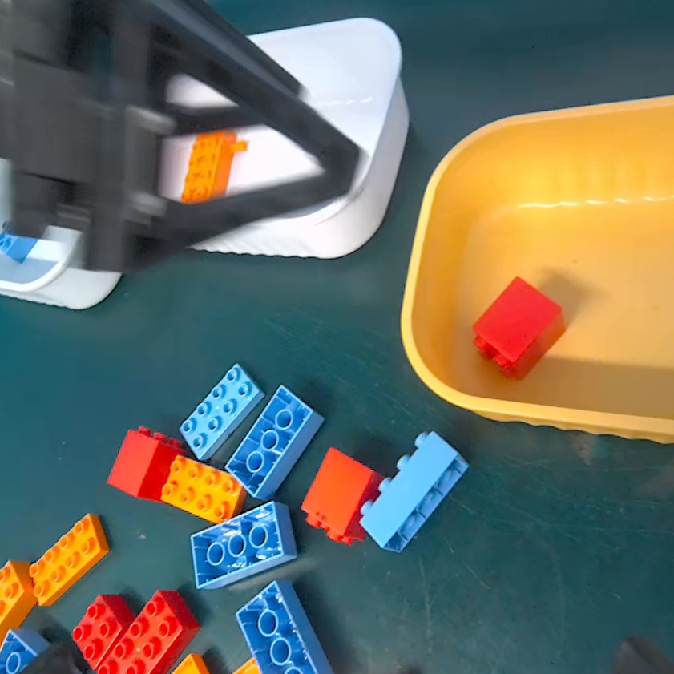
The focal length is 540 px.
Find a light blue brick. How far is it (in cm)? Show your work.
Location: (271, 449)
Endpoints: (244, 487), (302, 402)
Apparent size = √((302 - 244)² + (487 - 402)²) = 103 px
Actual size ≈ 6.7 cm
Depth = focal length × actual size / apparent size = 540 × 6.7 / 103 = 35.1 cm
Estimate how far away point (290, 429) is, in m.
0.362
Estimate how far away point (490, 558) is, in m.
0.302
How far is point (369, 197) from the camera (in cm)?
36.9
